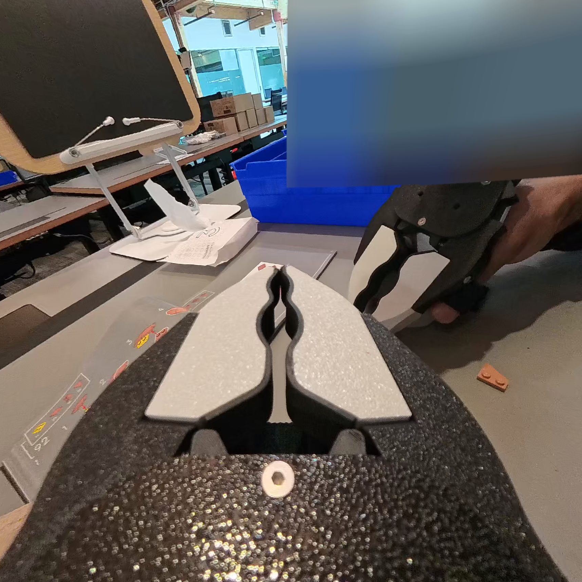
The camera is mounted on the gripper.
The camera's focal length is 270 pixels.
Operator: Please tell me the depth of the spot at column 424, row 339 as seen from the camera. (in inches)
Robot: About 9.0 inches.
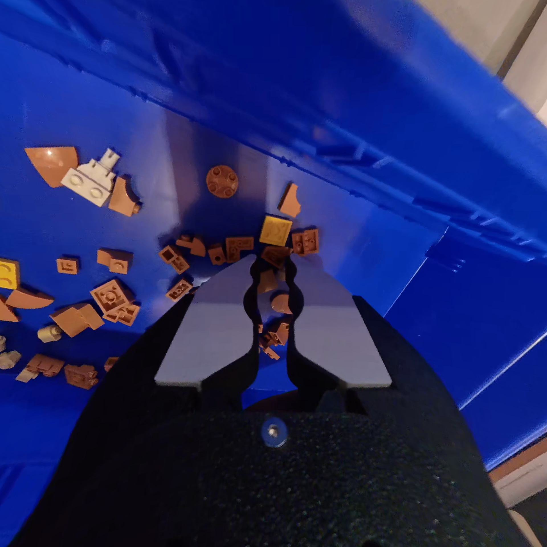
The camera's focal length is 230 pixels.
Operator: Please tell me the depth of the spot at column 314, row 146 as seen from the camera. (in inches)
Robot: About 2.7 inches.
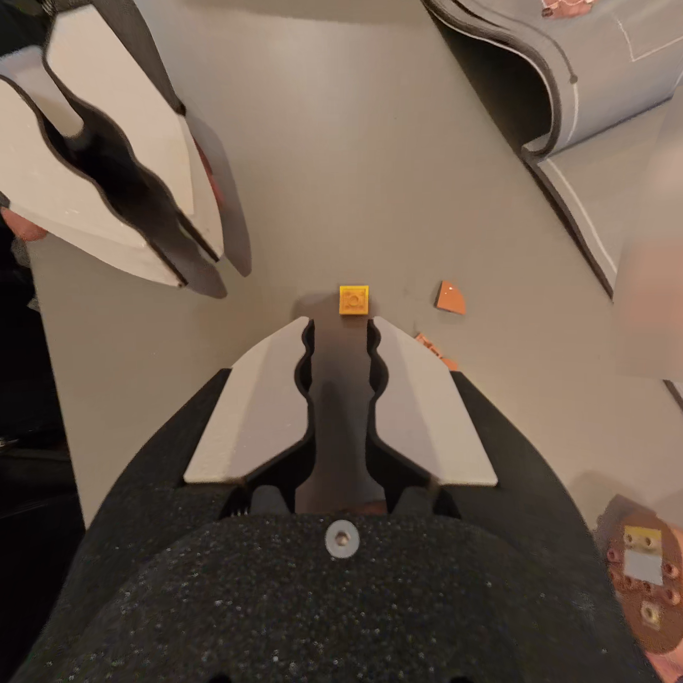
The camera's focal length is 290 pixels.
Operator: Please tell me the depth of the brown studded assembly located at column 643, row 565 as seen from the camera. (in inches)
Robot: About 4.5 inches.
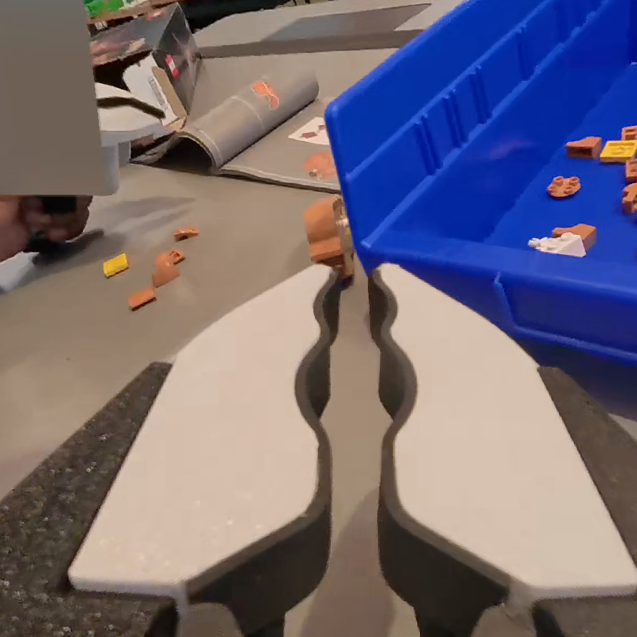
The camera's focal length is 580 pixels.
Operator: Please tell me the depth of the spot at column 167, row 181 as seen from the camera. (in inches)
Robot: About 20.1 inches.
